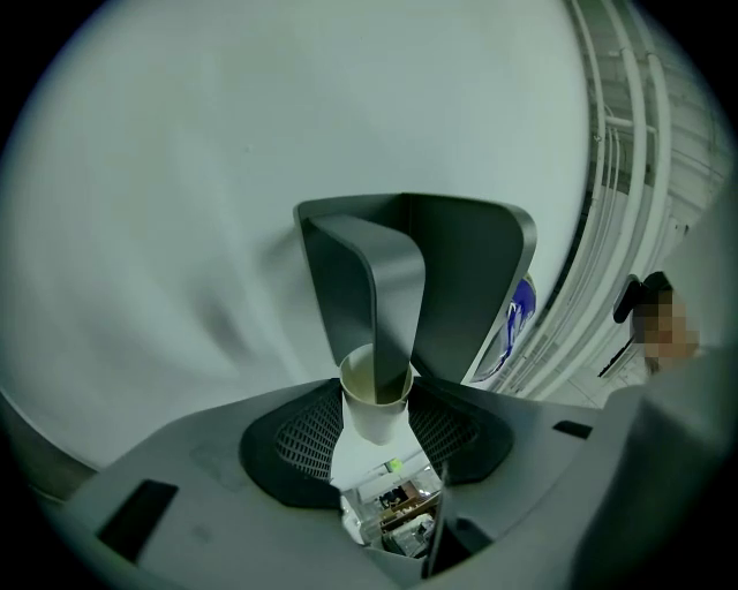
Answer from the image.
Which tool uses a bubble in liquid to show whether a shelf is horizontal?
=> A spirit level
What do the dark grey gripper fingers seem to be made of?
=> Rigid plastic
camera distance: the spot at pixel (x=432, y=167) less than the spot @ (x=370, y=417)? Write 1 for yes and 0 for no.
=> 0
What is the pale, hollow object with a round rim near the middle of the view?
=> It looks like a cup.
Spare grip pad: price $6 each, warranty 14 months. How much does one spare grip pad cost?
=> One spare grip pad costs $6.
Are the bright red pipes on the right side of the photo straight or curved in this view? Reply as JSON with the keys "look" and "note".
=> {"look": "curved", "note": "The pipes are whitish, not bright red."}
